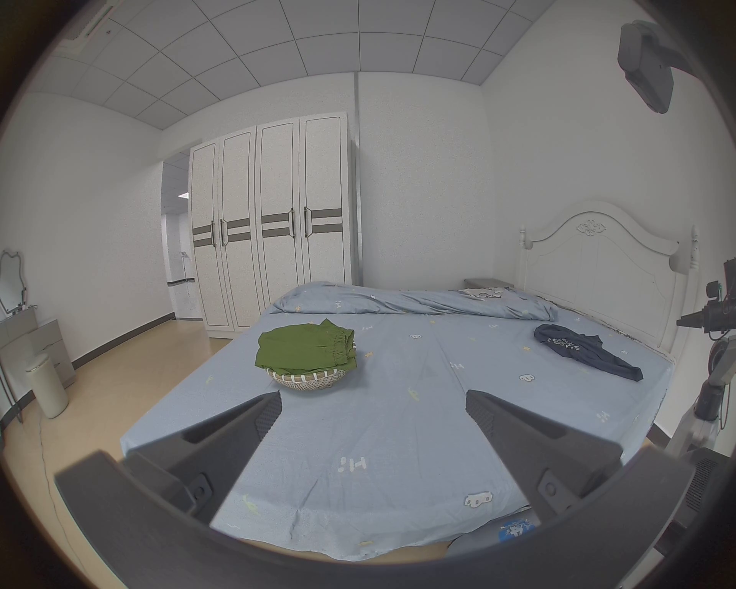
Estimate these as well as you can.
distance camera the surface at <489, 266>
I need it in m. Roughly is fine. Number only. 2.09
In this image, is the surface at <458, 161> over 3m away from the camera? no
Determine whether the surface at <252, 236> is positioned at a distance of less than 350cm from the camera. yes
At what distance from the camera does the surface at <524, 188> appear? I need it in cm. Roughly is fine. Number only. 138
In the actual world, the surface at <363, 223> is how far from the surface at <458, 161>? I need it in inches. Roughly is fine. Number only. 50
